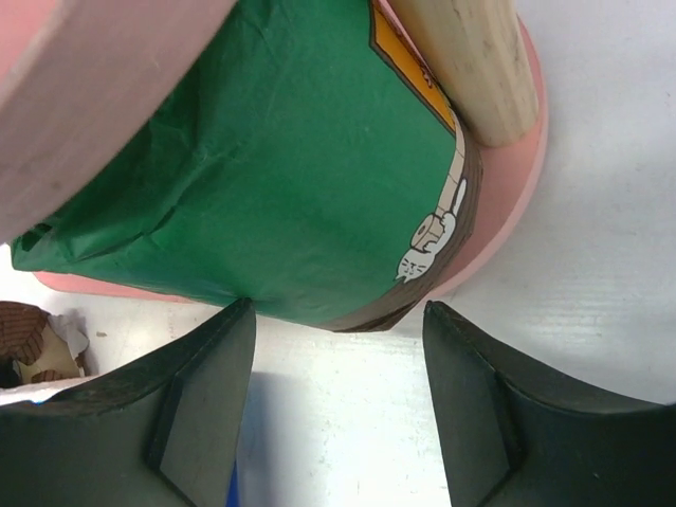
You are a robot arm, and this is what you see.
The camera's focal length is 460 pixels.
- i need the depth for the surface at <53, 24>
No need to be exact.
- About 49 mm.
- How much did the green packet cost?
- Can't tell from the photo.
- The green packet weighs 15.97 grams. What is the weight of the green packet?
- The green packet weighs 15.97 grams.
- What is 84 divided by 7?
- It's 12.
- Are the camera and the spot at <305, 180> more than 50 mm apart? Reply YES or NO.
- YES
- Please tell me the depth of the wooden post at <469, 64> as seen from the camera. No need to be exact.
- It's 132 mm away.
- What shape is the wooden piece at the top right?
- It is a cylinder, like a thick rod.
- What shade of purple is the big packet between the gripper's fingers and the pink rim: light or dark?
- Green
